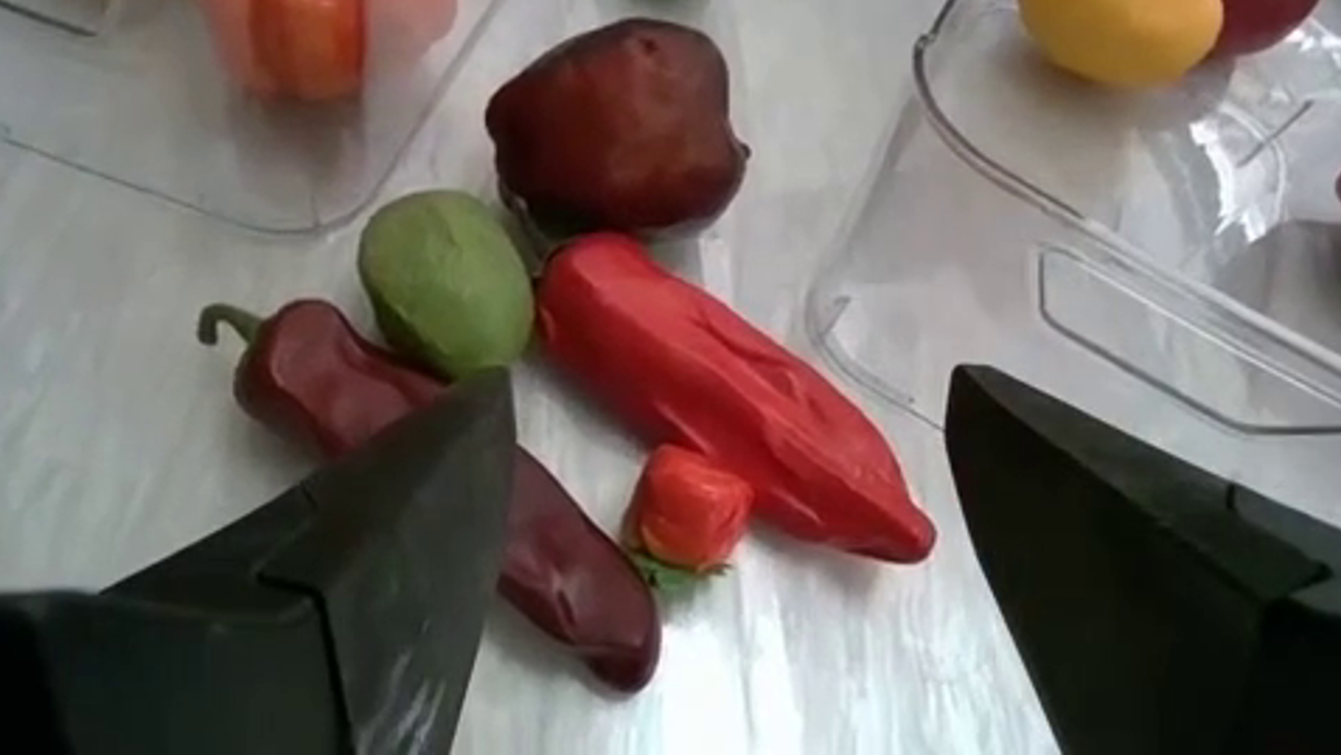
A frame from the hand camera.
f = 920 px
<question>quick q: the dark maroon fruit at x=615, y=124 or the small red strawberry at x=688, y=509, which is smaller in real life?
1. the small red strawberry 2. the dark maroon fruit</question>
<answer>1. the small red strawberry</answer>
<question>Toward the green fruit at x=447, y=279, how far does the red pepper at x=722, y=385 need to go in each camera direction: left/right, up/down, forward/back?
1. left 7cm, up 3cm and back 1cm 2. right 7cm, down 3cm and back 1cm 3. right 7cm, up 3cm and back 1cm 4. left 7cm, down 3cm and back 1cm</question>
<answer>1. left 7cm, up 3cm and back 1cm</answer>
<question>If someone dragged the yellow fruit at x=1115, y=7 to the maroon pepper at x=565, y=568, would that drag bring the object closer to the camera or farther from it?
1. closer 2. farther</question>
<answer>1. closer</answer>
<question>Getting the small red strawberry at x=688, y=509 to the green fruit at x=447, y=279 means moving it which way on screen, right or left?
1. right 2. left</question>
<answer>2. left</answer>
<question>The red pepper at x=722, y=385 stays where it is. Does the yellow fruit at x=1115, y=7 need to be moved left or right to reach it?
1. left 2. right</question>
<answer>1. left</answer>
